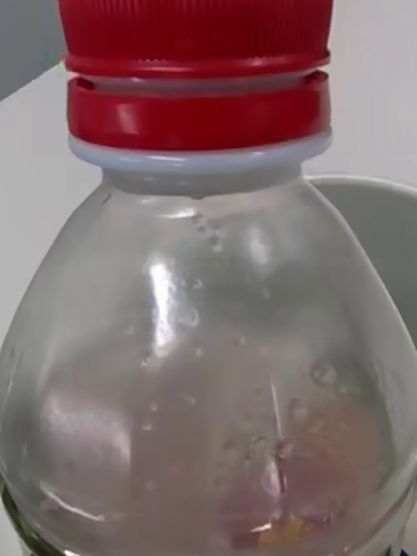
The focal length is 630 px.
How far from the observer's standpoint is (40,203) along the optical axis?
0.677 m

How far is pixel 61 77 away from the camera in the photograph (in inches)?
30.43

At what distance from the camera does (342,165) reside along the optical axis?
60.1 centimetres

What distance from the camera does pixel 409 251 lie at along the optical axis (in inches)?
12.79

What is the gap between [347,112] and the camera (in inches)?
24.95

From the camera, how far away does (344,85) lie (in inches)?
25.71

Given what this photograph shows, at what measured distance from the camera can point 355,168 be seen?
59.7 cm

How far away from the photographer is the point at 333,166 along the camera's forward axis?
0.603 m
